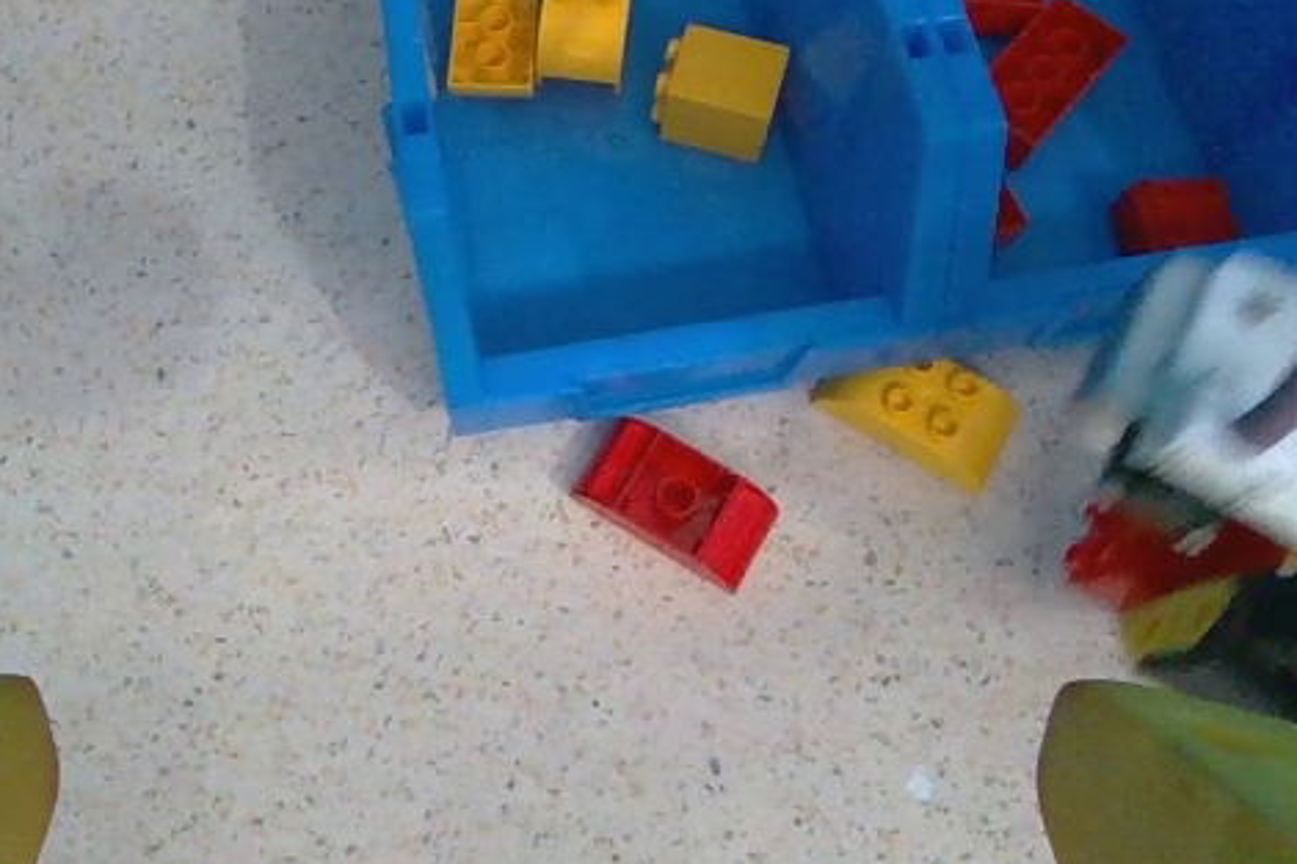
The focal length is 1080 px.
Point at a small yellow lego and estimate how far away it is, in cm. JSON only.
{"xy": [583, 28], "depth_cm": 39.1}
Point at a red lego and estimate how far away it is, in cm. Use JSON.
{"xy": [649, 484], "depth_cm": 35.3}
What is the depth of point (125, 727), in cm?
34.7
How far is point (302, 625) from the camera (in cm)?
35.7
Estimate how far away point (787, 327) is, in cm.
32.9
